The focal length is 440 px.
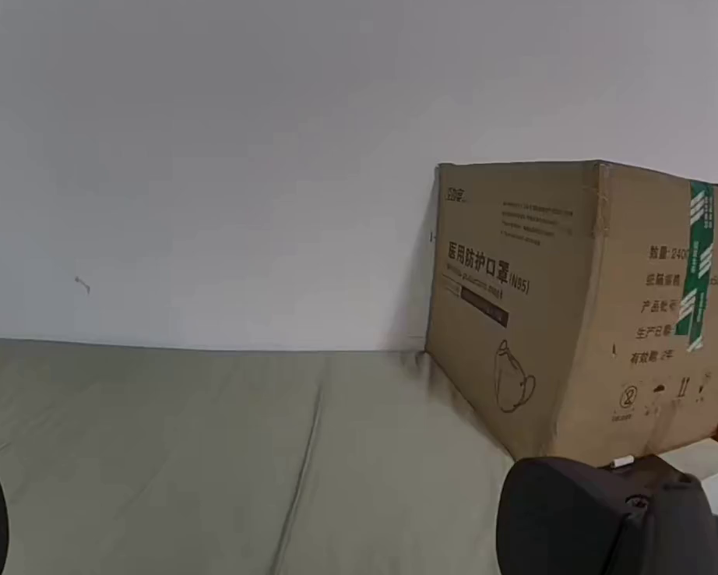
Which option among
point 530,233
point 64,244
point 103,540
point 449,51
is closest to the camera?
point 103,540

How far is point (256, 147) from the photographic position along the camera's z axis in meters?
1.012

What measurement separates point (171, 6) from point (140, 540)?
1120 millimetres

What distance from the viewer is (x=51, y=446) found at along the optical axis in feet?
1.882

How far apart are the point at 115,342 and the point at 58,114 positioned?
62.9cm

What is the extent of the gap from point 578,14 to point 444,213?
785mm

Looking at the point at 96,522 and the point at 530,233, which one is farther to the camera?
the point at 530,233

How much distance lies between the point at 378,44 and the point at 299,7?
0.220 metres

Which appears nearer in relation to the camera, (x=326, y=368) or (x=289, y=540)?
(x=289, y=540)

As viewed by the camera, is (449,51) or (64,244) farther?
(449,51)

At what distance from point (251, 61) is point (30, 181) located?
2.155ft

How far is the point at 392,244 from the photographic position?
1.151 metres

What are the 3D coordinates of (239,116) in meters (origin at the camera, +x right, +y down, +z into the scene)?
(-0.276, -0.414, 0.983)

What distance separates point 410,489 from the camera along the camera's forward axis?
63.2 centimetres

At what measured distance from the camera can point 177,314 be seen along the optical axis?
1.064 metres

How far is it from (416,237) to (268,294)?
41.3cm

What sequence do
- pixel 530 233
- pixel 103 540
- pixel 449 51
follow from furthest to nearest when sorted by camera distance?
pixel 449 51 → pixel 530 233 → pixel 103 540

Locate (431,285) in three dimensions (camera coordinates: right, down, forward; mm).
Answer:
(198, -4, 1197)

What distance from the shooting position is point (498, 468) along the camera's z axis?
69.5 cm

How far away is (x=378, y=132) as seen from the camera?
3.513 ft

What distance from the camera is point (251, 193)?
1.036 metres

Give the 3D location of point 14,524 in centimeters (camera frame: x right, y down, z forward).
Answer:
(-41.7, 32.4, 39.5)

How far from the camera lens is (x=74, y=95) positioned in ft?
2.841
